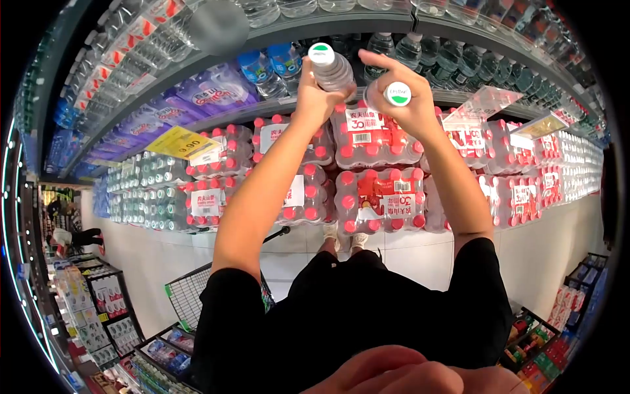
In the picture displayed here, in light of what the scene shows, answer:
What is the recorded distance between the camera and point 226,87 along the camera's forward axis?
433 mm

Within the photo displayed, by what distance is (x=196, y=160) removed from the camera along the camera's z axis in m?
0.629

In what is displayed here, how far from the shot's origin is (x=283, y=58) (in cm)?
36.6

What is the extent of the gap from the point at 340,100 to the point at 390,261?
4.990ft

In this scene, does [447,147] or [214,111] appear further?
[214,111]

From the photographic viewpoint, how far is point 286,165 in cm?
32.6

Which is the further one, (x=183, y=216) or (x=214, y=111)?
(x=183, y=216)

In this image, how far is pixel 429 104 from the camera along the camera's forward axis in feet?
0.691

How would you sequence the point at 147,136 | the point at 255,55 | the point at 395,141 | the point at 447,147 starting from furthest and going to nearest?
the point at 147,136 → the point at 395,141 → the point at 255,55 → the point at 447,147

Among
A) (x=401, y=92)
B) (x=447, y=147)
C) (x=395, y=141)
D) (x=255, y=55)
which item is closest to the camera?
(x=401, y=92)

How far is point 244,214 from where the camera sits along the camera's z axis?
0.300 metres

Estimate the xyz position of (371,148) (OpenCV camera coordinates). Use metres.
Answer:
(0.152, -0.110, 0.460)

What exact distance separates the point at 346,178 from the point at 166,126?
667mm

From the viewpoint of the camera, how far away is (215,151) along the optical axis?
1.952 feet

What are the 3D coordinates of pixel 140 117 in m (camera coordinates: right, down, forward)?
(-0.574, -0.265, 0.474)

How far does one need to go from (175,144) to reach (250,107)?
0.819ft

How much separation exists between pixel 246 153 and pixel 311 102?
41.5cm

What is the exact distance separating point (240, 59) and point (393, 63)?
0.331 m

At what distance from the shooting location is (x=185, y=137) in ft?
1.511

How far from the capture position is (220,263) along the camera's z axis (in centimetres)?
28.2

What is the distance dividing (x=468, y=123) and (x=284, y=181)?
21.42 inches

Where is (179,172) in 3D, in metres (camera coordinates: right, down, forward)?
(-0.488, -0.081, 0.651)
